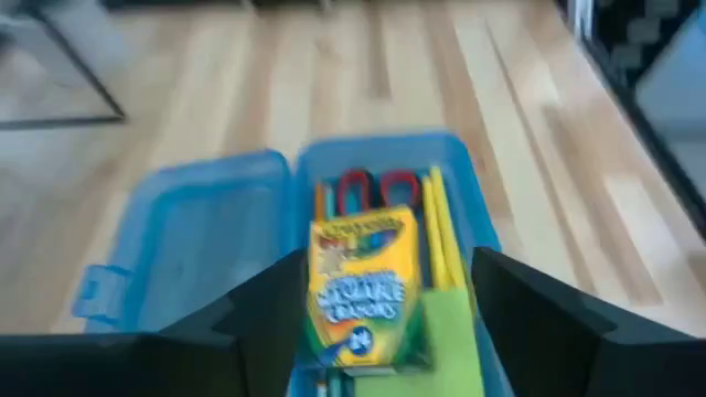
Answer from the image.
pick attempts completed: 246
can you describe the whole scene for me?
an open blue plastic case sits on a striped light wood surface, holding a yellow and green box of crayons, scissors, yellow pencil-like sticks and something flat and light green. two dark gripper fingers reach in from the bottom corners, and there are some blurry dark and grey objects around the far edges.
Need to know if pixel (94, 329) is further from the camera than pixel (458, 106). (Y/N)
N
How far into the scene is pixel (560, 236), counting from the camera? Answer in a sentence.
Pixel (560, 236) is at a depth of 0.280 meters.
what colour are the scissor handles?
the scissor handles are red.
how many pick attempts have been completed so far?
246 pick attempts have been completed.
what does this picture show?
it shows an open blue plastic pencil case with school supplies in it, sitting on a wooden surface between two dark gripper fingers.
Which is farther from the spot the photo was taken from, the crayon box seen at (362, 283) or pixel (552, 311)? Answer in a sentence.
Of the crayon box seen at (362, 283) and pixel (552, 311), the more distant from the viewpoint is the crayon box seen at (362, 283).
